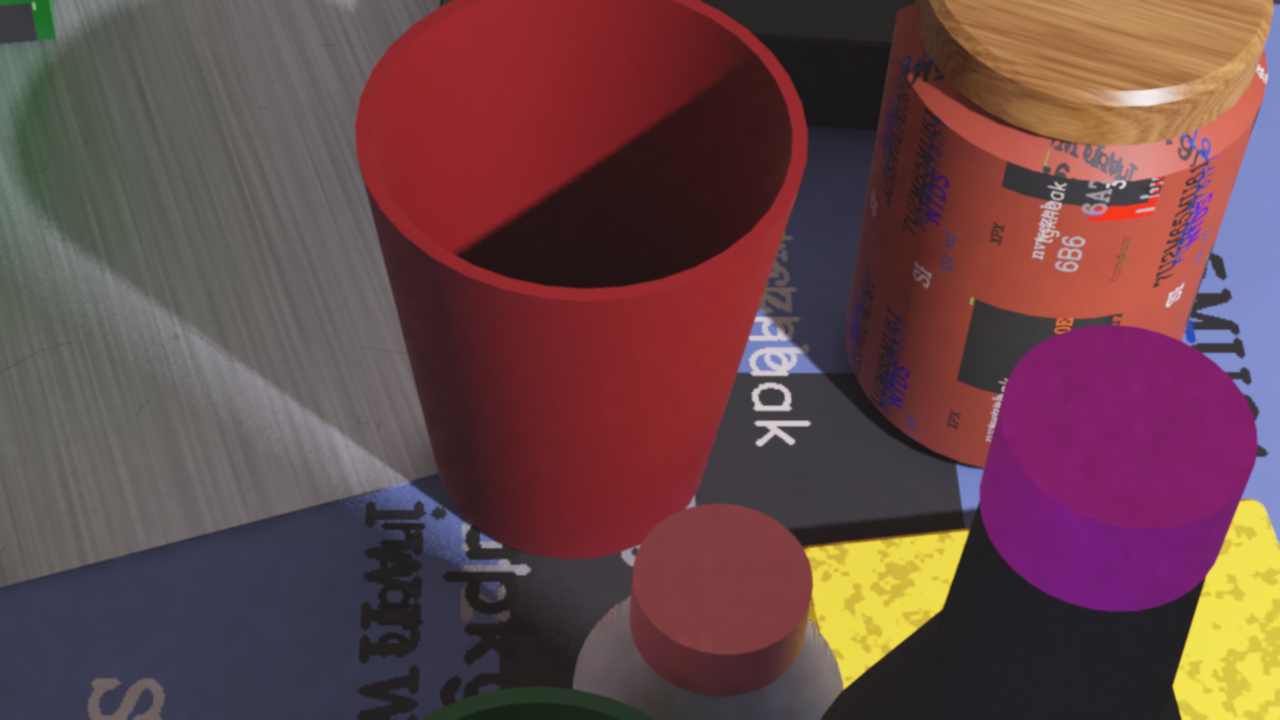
Could you estimate how far the cup at (581, 201) is from the camera? Tell me briefly. Depth: 55.7 centimeters.
Is the point at (912, 594) more than 66 centimeters from where the picture was taken? True or false? False
Assess if the point at (824, 442) is at a larger distance from the camera than the point at (879, 695). True or false? True
Distance of the point at (637, 489) from the lens? Tell me briefly. Roughly 53.1 centimeters.
Which of the point at (1149, 489) or the point at (501, 133) is the shorter distance from the camera? Tell me briefly. the point at (1149, 489)
Judge whether the point at (949, 445) lies more than 30 centimeters away from the camera. True or false? True
I'm wondering how far the cup at (581, 201) is from the point at (637, 489). Tell me briefly. About 6.9 centimeters apart.
